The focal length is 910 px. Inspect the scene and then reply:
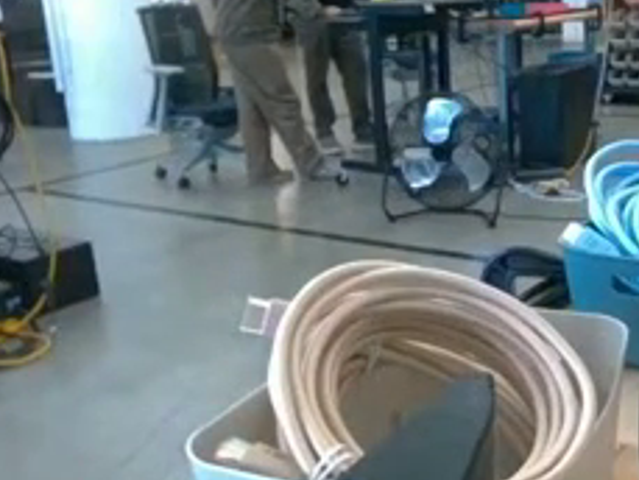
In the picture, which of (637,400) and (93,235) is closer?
(637,400)

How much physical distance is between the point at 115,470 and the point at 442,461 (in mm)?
2453

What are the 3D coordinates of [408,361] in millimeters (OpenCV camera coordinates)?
(46, 61, 456)

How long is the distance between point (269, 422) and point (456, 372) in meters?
0.099

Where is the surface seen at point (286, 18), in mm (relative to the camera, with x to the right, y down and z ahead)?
(-148, -1124, 4699)

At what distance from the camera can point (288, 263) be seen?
153.54 inches

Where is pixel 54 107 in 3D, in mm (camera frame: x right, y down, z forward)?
(-1730, -887, 6473)

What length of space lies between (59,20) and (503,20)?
9.283 feet

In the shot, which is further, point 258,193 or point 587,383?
point 258,193

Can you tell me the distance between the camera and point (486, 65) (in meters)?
5.280

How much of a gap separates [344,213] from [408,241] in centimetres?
65.9

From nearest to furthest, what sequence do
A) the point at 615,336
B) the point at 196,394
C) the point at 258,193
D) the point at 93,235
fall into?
the point at 615,336, the point at 196,394, the point at 93,235, the point at 258,193

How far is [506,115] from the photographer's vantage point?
15.390ft

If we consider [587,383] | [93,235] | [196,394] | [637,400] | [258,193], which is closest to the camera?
[587,383]

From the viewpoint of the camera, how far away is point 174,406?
272.0 centimetres

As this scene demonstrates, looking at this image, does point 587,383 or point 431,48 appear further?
point 431,48

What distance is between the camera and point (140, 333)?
10.897 ft

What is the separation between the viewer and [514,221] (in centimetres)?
414.6

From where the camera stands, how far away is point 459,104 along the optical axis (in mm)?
4505

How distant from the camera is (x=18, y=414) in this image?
9.149 ft

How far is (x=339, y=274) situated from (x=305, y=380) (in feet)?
0.195

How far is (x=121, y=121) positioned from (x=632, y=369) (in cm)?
583.5

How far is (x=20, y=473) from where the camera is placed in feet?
8.038
